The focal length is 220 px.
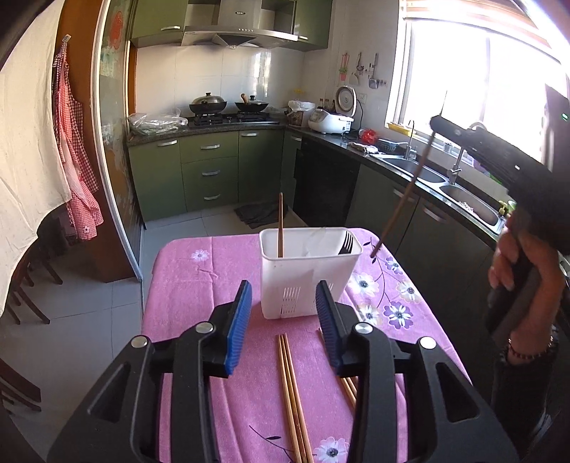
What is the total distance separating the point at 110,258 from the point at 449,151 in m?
2.28

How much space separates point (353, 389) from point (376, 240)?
43.0cm

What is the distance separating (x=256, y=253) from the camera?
1.678 ft

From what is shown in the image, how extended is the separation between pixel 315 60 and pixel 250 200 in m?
1.65

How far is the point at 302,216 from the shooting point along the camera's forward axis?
1.78m

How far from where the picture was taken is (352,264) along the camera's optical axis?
305 millimetres

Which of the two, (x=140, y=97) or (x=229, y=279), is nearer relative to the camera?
(x=229, y=279)

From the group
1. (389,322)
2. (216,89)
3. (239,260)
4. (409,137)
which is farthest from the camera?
(216,89)

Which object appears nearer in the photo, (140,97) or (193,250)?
(193,250)

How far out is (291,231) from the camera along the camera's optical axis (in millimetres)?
325

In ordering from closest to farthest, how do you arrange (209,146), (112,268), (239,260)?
(239,260), (112,268), (209,146)

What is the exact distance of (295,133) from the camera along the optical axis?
5.213 ft

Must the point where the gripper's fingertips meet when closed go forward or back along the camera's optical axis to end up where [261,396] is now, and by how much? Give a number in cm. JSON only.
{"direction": "forward", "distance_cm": 12.5}

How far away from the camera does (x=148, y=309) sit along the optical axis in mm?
345

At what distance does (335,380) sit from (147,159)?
1.70m

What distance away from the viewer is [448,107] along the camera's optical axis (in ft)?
3.34

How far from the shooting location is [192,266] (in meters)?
0.45

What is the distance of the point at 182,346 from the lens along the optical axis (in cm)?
6.9

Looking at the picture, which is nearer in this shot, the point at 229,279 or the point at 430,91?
the point at 229,279

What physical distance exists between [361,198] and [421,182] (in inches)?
14.78

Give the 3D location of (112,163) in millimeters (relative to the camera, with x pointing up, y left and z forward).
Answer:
(404, 979, 928)

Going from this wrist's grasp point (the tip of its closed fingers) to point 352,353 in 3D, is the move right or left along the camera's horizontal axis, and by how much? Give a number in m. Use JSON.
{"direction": "right", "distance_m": 0.026}

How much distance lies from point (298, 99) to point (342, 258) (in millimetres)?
2340

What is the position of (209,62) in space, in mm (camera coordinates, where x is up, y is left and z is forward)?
(1588, 681, 1495)

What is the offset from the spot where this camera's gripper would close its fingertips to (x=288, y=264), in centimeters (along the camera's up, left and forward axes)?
(-0.5, -0.7, 15.1)

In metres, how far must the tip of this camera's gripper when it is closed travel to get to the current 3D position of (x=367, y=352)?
0.07

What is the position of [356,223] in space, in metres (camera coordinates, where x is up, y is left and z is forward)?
(0.058, -0.437, 1.255)
